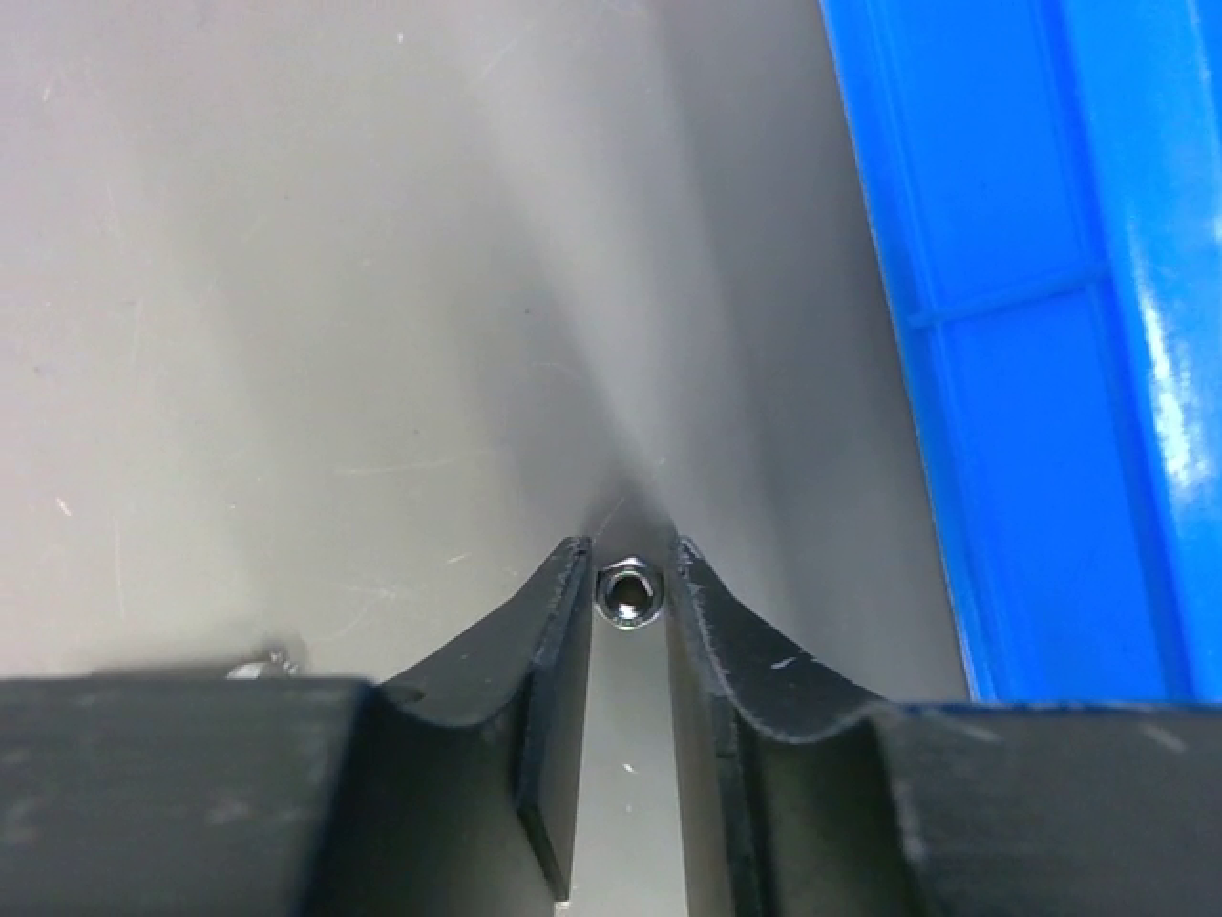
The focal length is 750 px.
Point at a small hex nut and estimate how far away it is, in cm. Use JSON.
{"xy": [631, 593], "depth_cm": 15.0}
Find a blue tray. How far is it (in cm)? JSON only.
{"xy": [1037, 142], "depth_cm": 8.2}
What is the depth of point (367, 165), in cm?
14.8
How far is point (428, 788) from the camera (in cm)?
4.7
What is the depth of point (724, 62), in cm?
14.1
